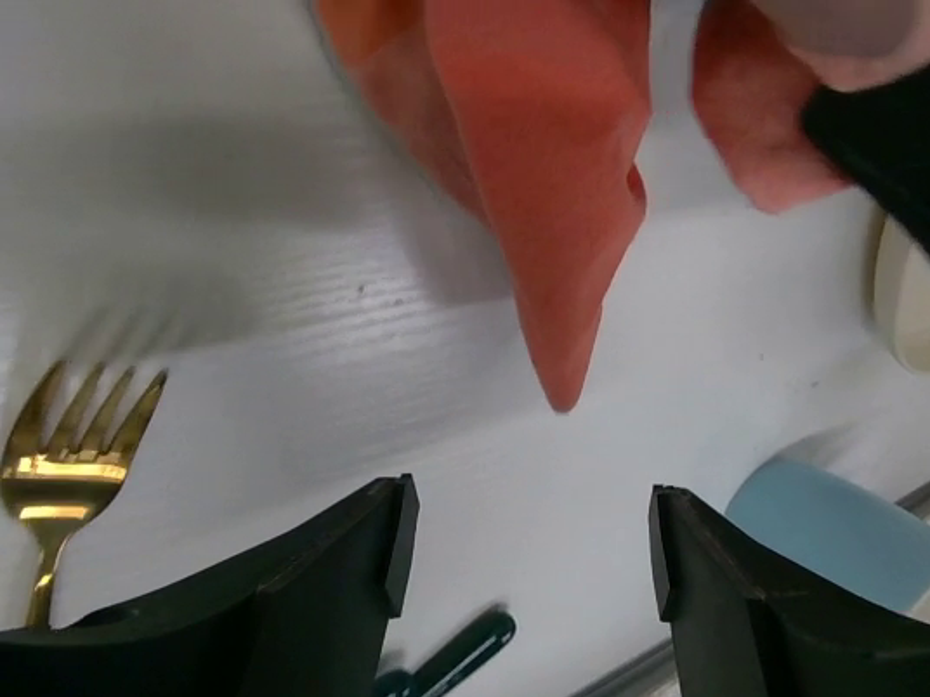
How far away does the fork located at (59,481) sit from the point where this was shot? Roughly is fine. around 147 mm
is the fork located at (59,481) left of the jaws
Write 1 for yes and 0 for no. 1
